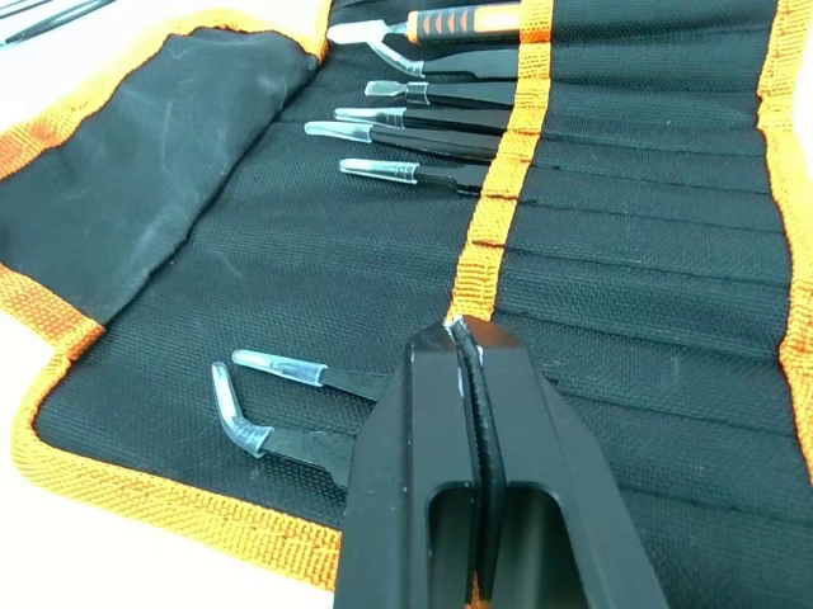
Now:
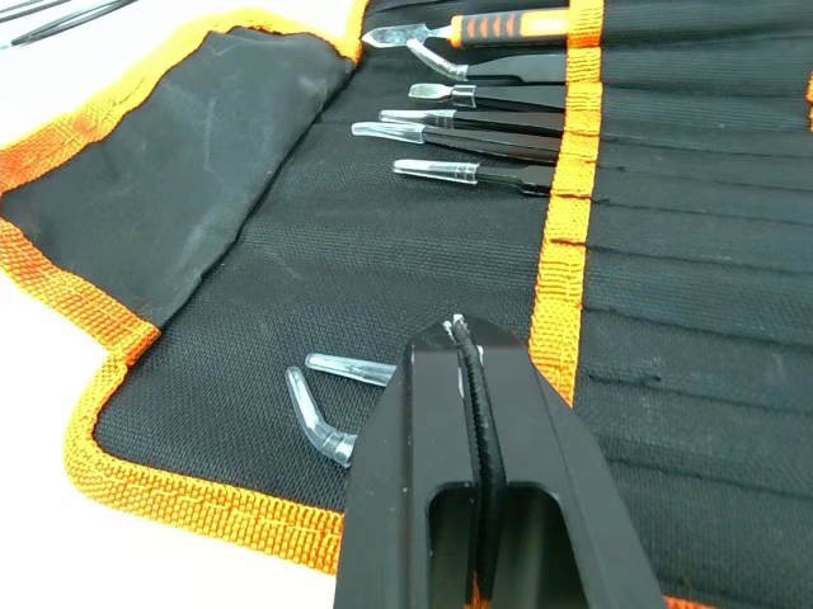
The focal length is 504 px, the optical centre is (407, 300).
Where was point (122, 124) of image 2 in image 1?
[80, 129]
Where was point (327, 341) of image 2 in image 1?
[255, 338]
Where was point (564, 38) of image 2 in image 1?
[517, 33]
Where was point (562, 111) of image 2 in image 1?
[510, 108]
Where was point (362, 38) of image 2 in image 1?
[327, 34]
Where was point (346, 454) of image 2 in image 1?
[255, 445]
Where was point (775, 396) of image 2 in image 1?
[665, 400]
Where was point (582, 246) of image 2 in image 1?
[501, 248]
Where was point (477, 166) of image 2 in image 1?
[416, 166]
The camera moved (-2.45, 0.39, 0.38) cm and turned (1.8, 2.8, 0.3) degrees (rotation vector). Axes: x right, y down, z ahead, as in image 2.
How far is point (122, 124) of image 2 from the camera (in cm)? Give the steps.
Same point in image 1: (80, 129)
Lens distortion: small
With the camera's turn undone = (80, 129) rotated by (-1.8, -2.8, -0.3) degrees = (47, 143)
Shift in x = 47 - 122 = -75 px
Pixels from centre = 47 - 407 = -360 px
Depth = (focal length × move right - pixels from centre × move ahead) / shift = (504 × (-2.45) - (-360) × 0.38) / (-75) = (-1234.8 - (-136.8)) / (-75) = -1098 / (-75) = 14.6 cm
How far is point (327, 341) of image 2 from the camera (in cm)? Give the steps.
Same point in image 1: (255, 338)
Lens distortion: small
With the camera's turn undone = (255, 338) rotated by (-1.8, -2.8, -0.3) degrees = (227, 356)
Shift in x = 227 - 327 = -100 px
Pixels from centre = 227 - 407 = -180 px
Depth = (focal length × move right - pixels from centre × move ahead) / shift = (504 × (-2.45) - (-180) × 0.38) / (-100) = (-1234.8 - (-68.4)) / (-100) = -1166.4 / (-100) = 11.7 cm
